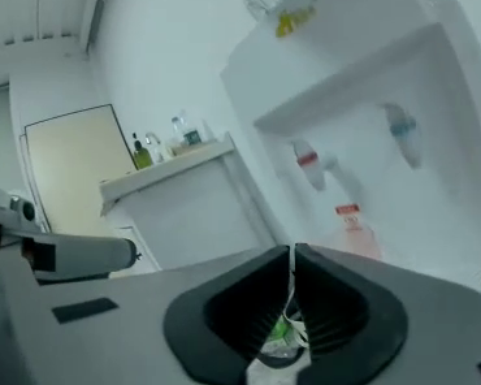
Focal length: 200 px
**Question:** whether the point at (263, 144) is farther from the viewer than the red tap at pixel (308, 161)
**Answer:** Yep.

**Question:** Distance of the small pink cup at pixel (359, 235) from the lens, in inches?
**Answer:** 10 inches.

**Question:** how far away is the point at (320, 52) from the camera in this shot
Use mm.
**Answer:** 146 millimetres.

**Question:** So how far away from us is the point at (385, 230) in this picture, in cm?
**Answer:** 22 centimetres.

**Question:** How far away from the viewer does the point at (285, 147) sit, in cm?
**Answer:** 26 centimetres.

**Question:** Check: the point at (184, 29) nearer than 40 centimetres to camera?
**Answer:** Nope.

